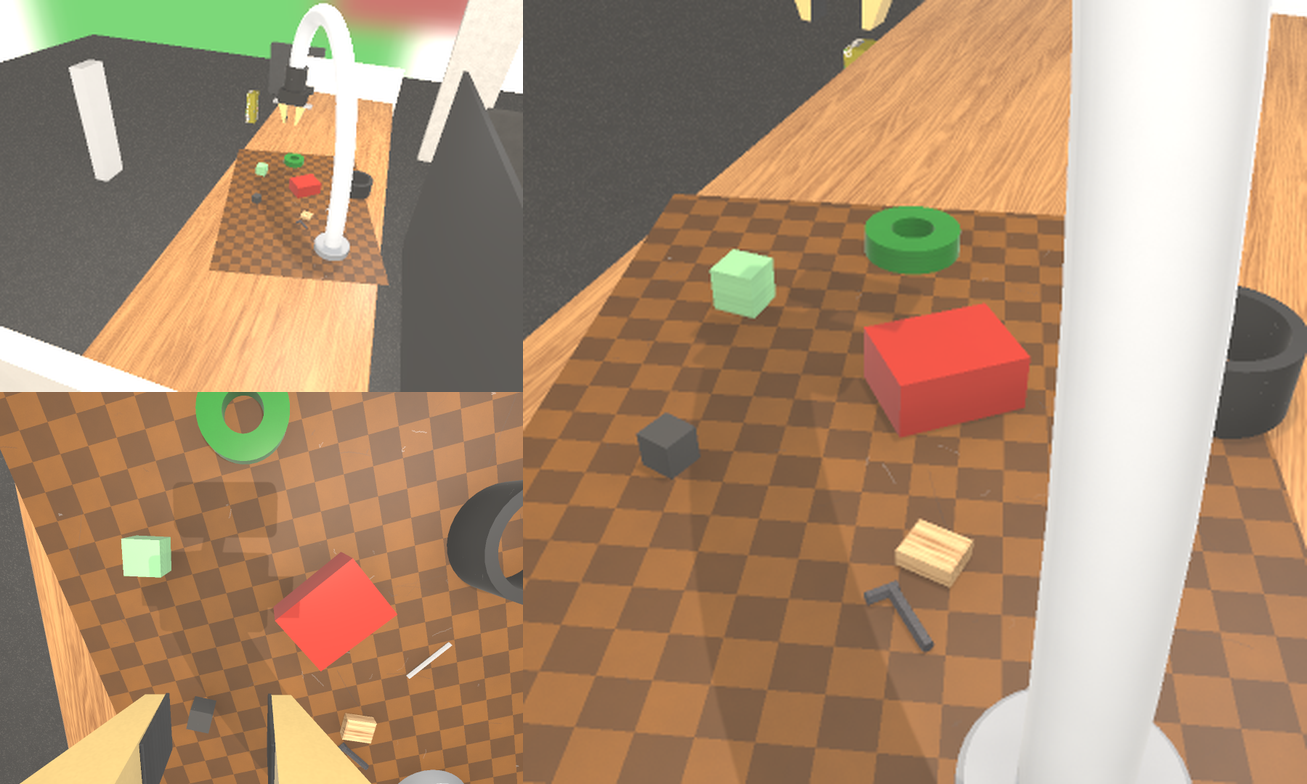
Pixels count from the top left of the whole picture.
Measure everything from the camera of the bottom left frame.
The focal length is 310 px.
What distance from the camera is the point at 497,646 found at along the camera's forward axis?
298 mm

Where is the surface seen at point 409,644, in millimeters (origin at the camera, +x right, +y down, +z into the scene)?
(144, 56, 297)

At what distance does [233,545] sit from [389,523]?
5.48 inches

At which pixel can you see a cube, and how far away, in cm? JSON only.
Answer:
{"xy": [201, 714], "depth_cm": 29.2}

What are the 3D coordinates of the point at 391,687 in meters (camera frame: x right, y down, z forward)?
(0.132, 0.101, 0.309)

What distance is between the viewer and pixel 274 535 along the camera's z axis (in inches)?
10.69

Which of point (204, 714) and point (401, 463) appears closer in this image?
point (401, 463)

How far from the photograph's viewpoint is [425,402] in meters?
0.245

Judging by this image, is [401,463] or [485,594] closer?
[401,463]

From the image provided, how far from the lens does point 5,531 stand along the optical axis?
1.120 m

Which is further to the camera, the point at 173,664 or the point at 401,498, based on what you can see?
the point at 173,664

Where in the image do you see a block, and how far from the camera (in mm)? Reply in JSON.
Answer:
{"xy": [333, 611], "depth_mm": 250}

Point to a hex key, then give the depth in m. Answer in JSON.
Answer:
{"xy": [353, 755], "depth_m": 0.323}

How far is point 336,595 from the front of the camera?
9.70 inches

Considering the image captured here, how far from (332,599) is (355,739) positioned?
16.1 cm

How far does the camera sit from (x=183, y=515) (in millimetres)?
267

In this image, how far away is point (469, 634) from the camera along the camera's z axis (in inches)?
11.60

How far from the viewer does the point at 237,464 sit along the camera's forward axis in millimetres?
257

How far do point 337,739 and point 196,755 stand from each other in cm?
15.2

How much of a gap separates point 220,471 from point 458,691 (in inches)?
12.42
